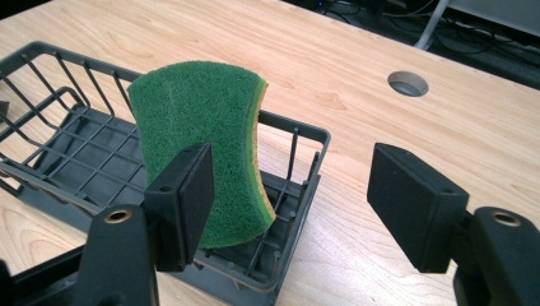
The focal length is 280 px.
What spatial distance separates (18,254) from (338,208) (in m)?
0.258

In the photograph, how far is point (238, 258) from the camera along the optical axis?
0.189m

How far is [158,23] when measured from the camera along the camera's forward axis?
41.4 centimetres

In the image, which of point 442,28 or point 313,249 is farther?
point 442,28

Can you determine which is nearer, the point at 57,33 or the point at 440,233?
the point at 440,233

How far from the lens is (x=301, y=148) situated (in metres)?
0.282

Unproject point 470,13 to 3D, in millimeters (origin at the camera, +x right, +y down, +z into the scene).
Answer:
(1230, -852, 1680)

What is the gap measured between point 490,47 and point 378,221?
2.016 metres

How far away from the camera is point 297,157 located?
0.275m

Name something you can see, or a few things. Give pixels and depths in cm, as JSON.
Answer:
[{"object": "basket", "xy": [57, 158], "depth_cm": 22.9}, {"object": "sponge", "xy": [201, 106], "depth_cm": 14.5}]

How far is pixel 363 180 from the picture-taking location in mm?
262

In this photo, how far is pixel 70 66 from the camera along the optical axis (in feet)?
1.148

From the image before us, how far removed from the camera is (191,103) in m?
0.147

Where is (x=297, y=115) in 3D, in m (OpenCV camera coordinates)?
(0.031, -0.042, 0.310)

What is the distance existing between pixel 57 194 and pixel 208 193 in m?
0.108

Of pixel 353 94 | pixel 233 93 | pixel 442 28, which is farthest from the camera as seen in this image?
pixel 442 28

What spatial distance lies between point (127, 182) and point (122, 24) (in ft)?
1.026

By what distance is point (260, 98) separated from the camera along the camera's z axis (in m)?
0.152
